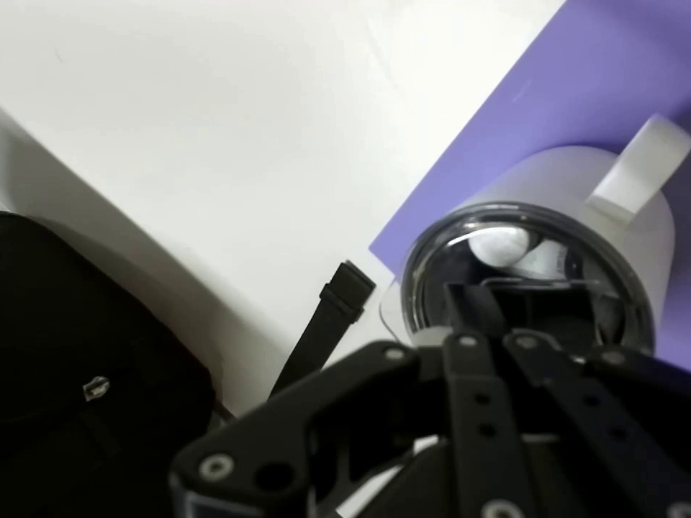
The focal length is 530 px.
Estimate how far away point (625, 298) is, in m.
0.155
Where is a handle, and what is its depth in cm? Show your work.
Location: (650, 159)
Edges: (607, 215), (676, 125)
Span in the image = sqrt((676 - 607)^2 + (215 - 125)^2) = 113 px
Real span: about 3.5 cm
Depth = focal length * real span / span in the image = 530 * 3.5 / 113 = 16.4 cm
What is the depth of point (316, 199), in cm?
33.3
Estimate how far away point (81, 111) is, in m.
0.425
